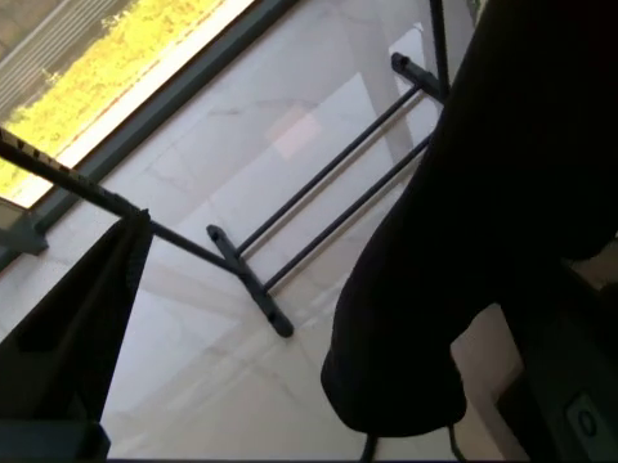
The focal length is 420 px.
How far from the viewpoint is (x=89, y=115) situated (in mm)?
2395

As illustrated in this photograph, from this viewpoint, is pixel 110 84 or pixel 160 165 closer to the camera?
pixel 160 165

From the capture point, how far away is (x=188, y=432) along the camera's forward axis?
0.756 m

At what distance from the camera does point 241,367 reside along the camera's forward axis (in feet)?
2.556

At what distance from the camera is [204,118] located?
3.244ft

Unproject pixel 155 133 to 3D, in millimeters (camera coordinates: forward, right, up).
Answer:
(1033, -389, 249)

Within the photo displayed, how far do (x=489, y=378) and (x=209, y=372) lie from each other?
19.09 inches

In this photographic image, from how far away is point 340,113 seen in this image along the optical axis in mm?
903

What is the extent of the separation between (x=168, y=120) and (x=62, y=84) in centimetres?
169.0

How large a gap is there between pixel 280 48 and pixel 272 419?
2.674 ft

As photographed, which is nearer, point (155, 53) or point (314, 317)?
point (314, 317)

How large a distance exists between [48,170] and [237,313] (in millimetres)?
440

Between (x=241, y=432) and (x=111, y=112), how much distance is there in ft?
7.222

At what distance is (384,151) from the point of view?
854 millimetres

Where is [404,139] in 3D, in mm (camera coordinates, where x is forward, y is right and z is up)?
(860, 191, 185)

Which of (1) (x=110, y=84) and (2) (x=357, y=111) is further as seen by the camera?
(1) (x=110, y=84)

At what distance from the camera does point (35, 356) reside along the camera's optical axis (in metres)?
0.142

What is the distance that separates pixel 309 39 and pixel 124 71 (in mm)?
1805

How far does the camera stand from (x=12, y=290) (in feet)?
3.197

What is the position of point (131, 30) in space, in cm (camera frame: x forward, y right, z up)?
(227.1, -99.1, 113.0)

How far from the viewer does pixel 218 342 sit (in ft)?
2.645
